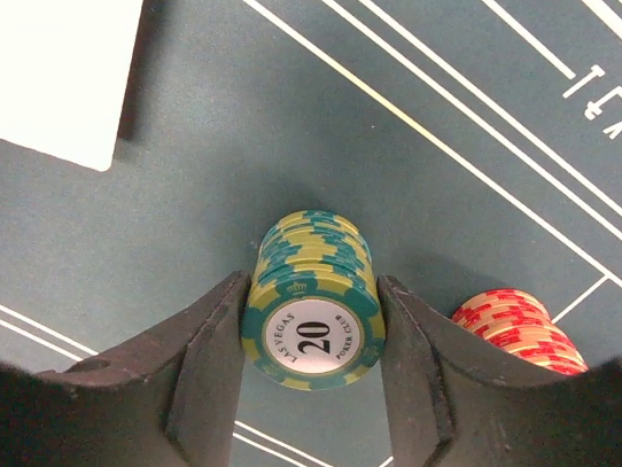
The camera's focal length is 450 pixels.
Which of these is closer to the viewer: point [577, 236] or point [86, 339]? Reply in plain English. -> Between point [577, 236] and point [86, 339], the one that comes first in depth is point [577, 236].
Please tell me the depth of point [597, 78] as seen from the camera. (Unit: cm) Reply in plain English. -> In camera coordinates, point [597, 78] has a depth of 13.4 cm.
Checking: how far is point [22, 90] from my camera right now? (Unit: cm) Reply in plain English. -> Along the camera's viewing axis, point [22, 90] is 12.3 cm out.
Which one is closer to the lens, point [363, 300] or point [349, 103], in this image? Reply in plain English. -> Between point [363, 300] and point [349, 103], the one closer to the camera is point [363, 300].
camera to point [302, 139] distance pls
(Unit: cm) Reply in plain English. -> Along the camera's viewing axis, point [302, 139] is 14.6 cm out.
